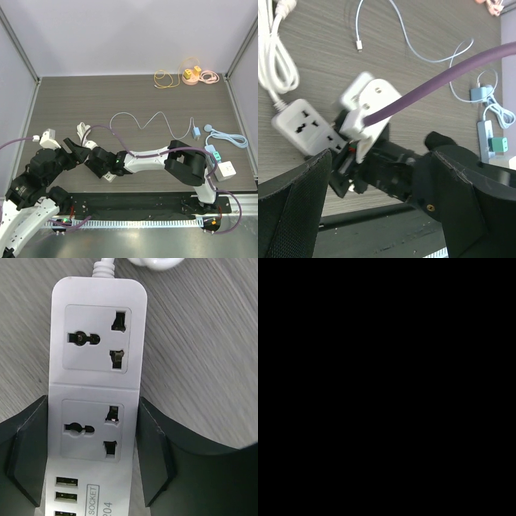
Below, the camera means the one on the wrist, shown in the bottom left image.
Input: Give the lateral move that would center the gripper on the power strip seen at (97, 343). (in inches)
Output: Best guess: 0.1 inches to the right.
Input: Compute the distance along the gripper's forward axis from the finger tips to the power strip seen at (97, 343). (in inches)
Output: 0.3 inches or so.
